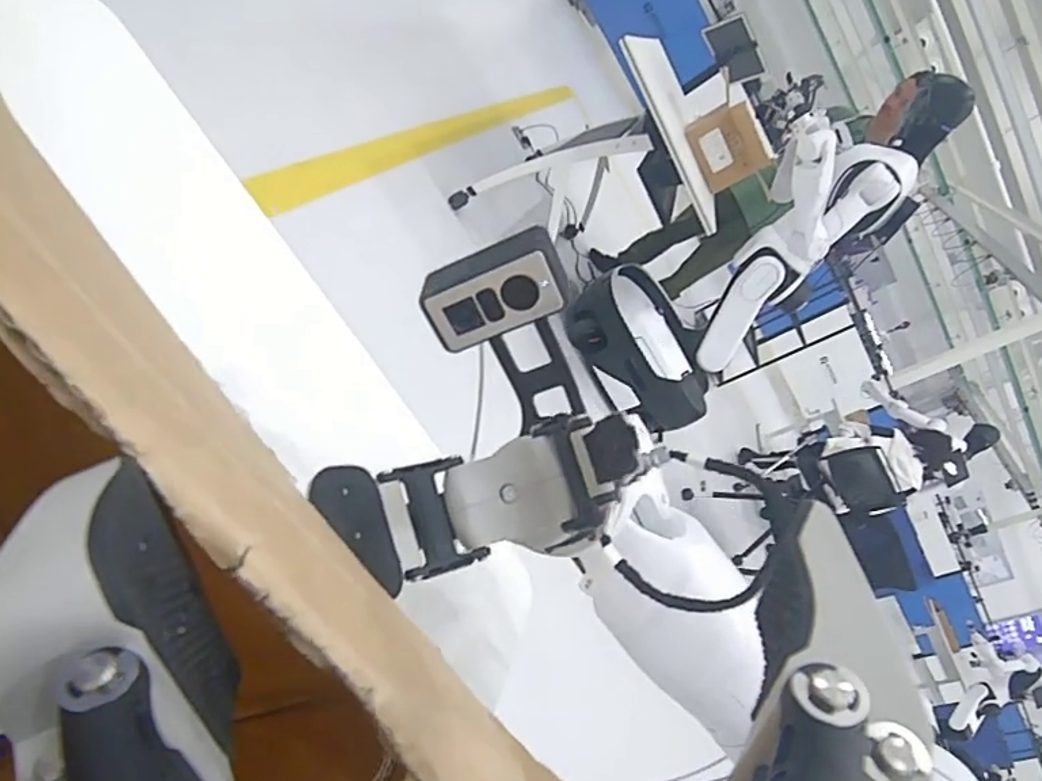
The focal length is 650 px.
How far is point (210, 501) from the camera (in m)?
0.106
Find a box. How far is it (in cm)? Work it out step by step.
Pixel: (730, 145)
Edges: (712, 110), (745, 178)
Apparent size = sqrt((745 - 712)^2 + (178 - 110)^2) = 76 px
Physical size: about 25.3 cm
Depth = focal length * physical size / apparent size = 650 * 25.3 / 76 = 216.4 cm
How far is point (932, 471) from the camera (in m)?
4.068
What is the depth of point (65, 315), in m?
0.100
